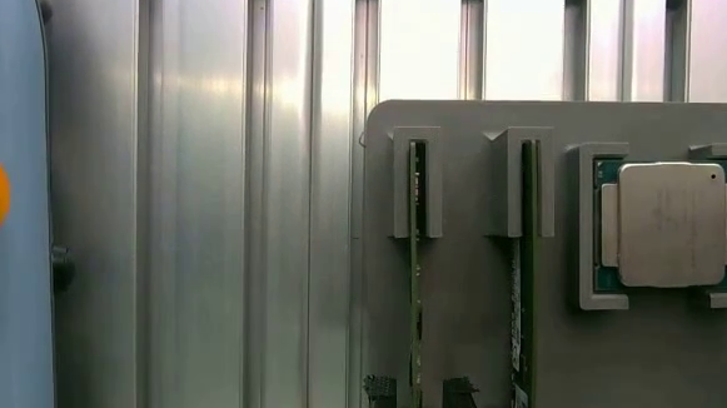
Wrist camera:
Measure how far the square processor at (672, 222) and the ram at (414, 272) are from each other. Tell me briefly. Answer: It comes to 91 millimeters.
the square processor how wide
Tell me briefly. Answer: Looks like 39 millimeters.
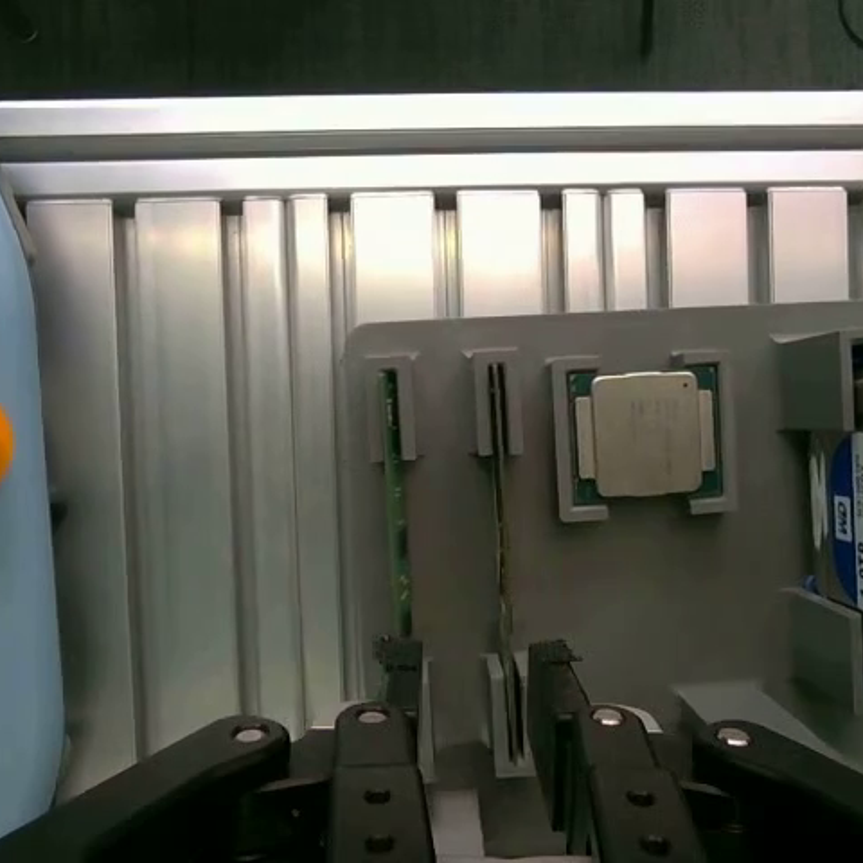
Measure how far the grey holder at (450, 385) and the square silver processor at (644, 437) are from each other. Tell me briefly. Answer: It comes to 72 millimeters.
the square silver processor how wide
Tell me briefly. Answer: Looks like 38 millimeters.
